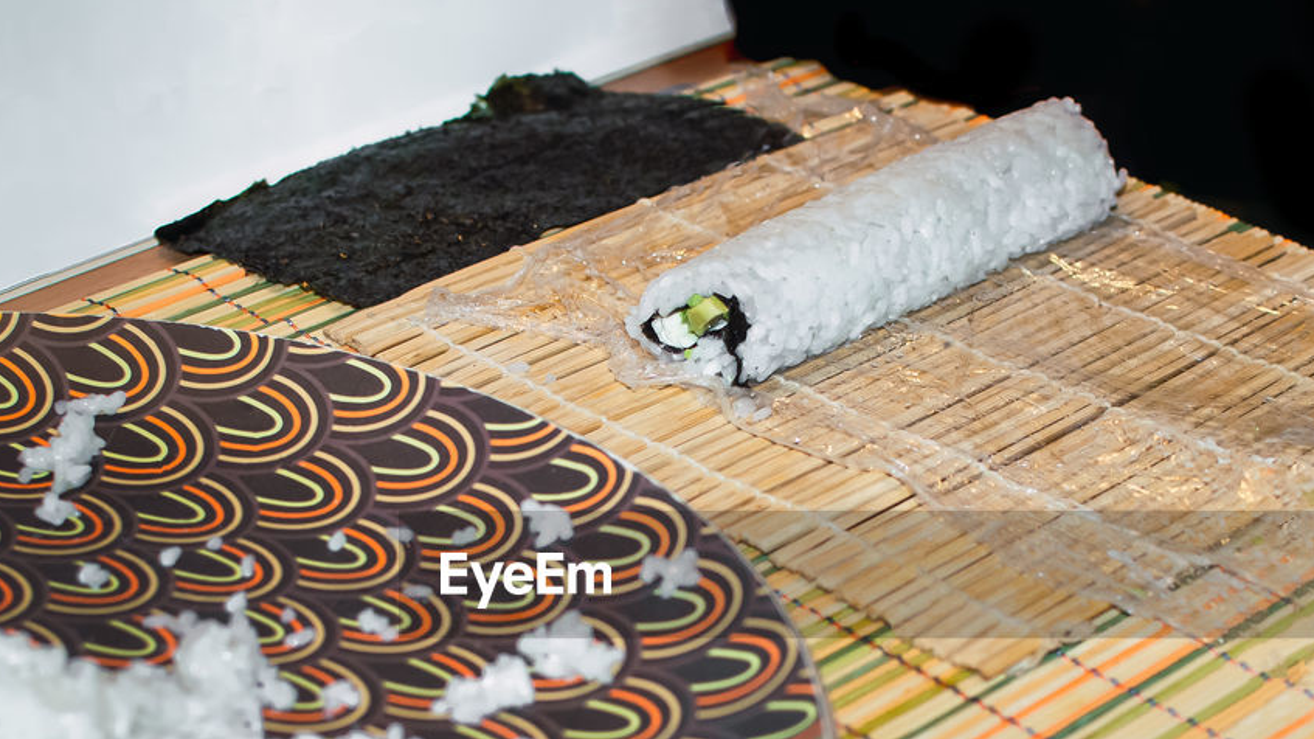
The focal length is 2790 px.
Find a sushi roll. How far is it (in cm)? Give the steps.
Pixel: (881, 246)
Edges: (644, 342), (1108, 151)
Apparent span = √((1108 - 644)² + (342 - 151)²) = 502 px
Real span ≈ 12.9 cm
Distance from the camera = focal length × real span / apparent span = 2790 × 12.9 / 502 = 71.7 cm
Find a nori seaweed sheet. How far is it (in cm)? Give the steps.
Pixel: (473, 187)
Edges: (163, 241), (782, 128)
Apparent span = √((782 - 163)² + (241 - 128)²) = 629 px
Real span ≈ 18.0 cm
Distance from the camera = focal length × real span / apparent span = 2790 × 18.0 / 629 = 79.8 cm
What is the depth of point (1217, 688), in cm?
60.6
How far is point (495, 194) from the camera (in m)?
0.790
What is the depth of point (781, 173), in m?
0.790
